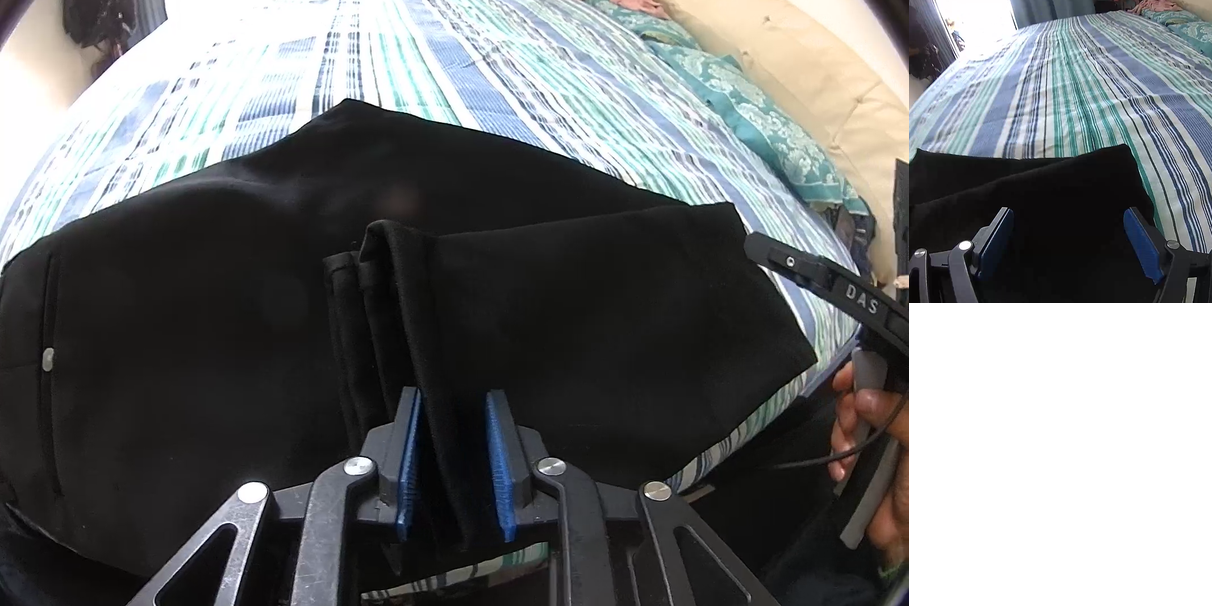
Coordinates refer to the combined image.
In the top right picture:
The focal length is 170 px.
[request] how far between the pants at (1036, 195) and the spot at (940, 98)
(Unit: cm)
[reply] Roughly 65.3cm in a straight line.
[request] I'd like the distance from the camera to the pants at (1036, 195). (Unit: cm)
[reply] Its depth is about 14.6cm.
[request] If I'm looking through this camera, how far away is the spot at (981, 89)? (Unit: cm)
[reply] 44.5cm from the camera.
